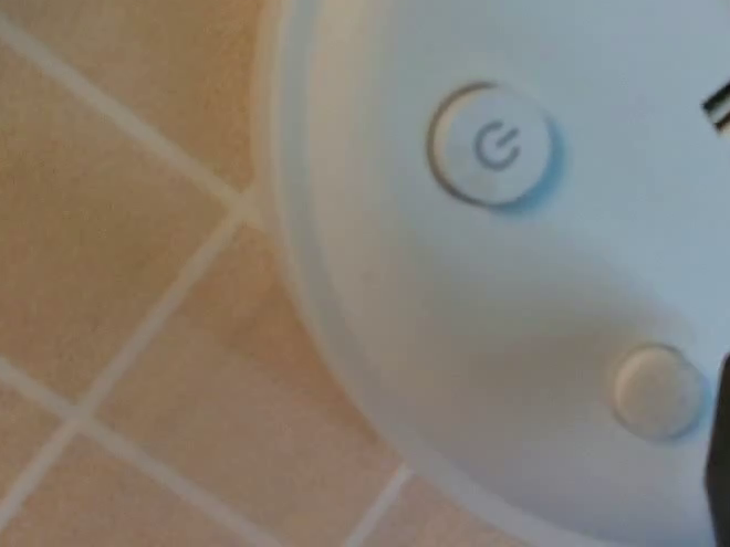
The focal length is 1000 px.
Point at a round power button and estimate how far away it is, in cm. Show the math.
Location: (489, 141)
Edges: (436, 119), (545, 174)
Size in the image = √((545 − 436)² + (174 − 119)²) = 122 px
Real size ≈ 1.6 cm
Distance from the camera = focal length × real size ÷ size in the image = 1000 × 1.6 ÷ 122 = 13.1 cm
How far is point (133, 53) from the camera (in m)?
0.144
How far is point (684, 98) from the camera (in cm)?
13.3
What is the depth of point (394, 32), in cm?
12.3
